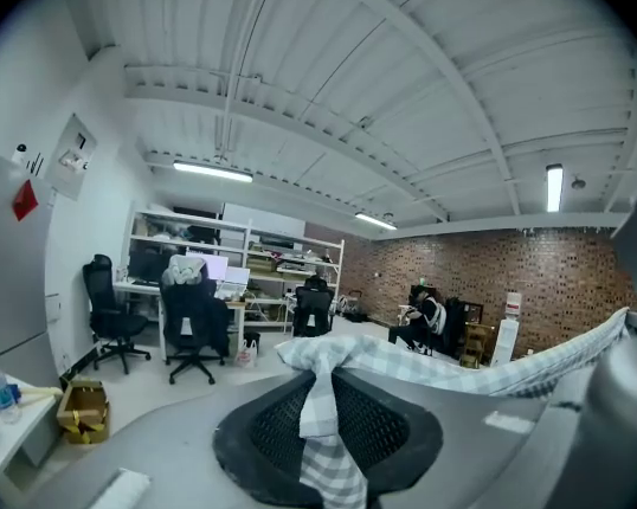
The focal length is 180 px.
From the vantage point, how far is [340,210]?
3898 mm

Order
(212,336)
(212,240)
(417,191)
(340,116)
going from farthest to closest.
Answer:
1. (212,240)
2. (417,191)
3. (340,116)
4. (212,336)

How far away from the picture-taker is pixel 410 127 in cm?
161.7

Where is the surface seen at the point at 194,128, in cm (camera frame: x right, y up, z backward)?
(-159.0, 170.9, -183.9)

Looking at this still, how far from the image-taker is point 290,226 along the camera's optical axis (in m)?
6.05

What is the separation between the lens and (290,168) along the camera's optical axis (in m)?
2.84

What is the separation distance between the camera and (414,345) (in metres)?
2.48

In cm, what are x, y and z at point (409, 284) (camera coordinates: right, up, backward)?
(216.3, -68.4, -395.3)

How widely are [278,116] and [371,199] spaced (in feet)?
7.95

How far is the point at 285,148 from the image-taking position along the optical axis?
233.3 centimetres

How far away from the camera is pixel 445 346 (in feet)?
6.50

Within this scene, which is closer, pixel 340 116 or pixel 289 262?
pixel 340 116

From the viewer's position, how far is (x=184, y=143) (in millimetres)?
2109

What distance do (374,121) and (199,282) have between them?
2.28 meters

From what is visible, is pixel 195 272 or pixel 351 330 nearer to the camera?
pixel 195 272

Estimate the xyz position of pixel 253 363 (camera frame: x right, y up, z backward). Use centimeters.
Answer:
(-74.4, -124.6, -174.0)

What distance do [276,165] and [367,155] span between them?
4.697 feet

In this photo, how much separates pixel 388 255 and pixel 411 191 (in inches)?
87.84

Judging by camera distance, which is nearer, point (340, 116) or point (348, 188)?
point (340, 116)

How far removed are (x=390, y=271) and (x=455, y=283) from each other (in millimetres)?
1703

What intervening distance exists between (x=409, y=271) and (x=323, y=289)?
2.73 m

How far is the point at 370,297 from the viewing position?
4927 millimetres

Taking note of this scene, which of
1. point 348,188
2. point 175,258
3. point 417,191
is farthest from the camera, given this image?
point 348,188
